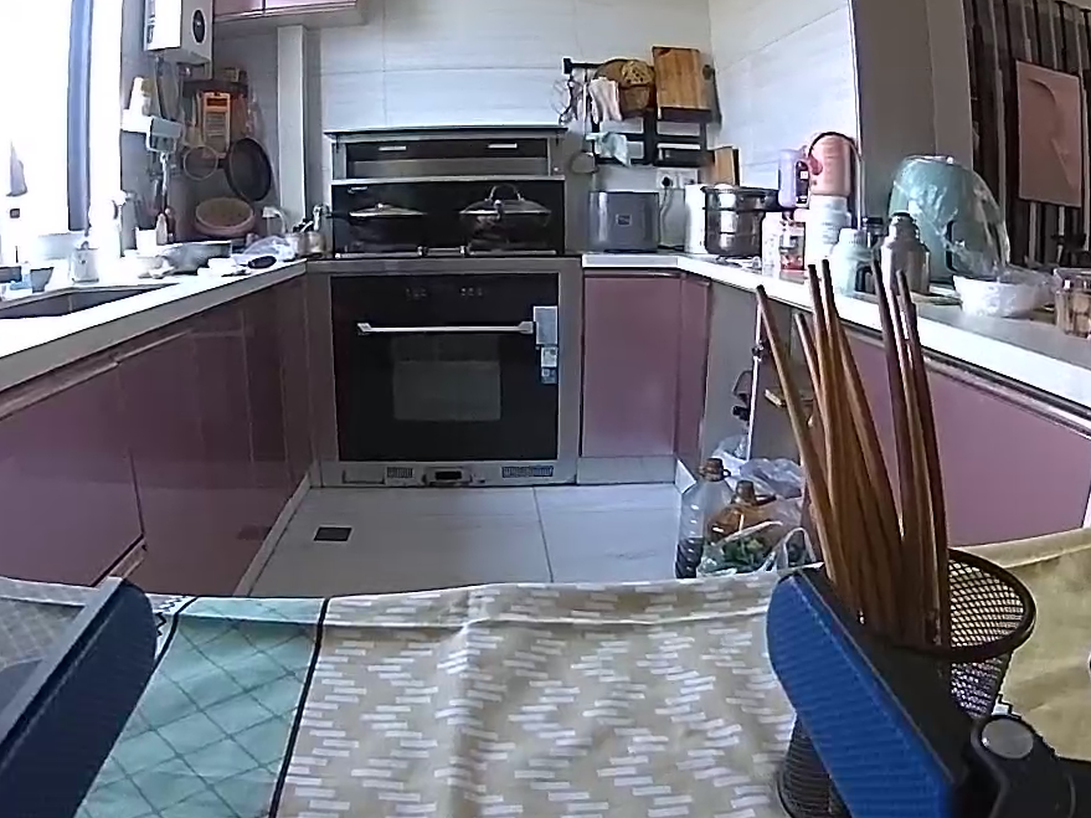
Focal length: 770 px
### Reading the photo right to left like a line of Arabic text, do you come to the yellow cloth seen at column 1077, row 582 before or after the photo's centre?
Before

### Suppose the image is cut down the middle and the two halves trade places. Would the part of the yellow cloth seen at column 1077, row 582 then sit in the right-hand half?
No

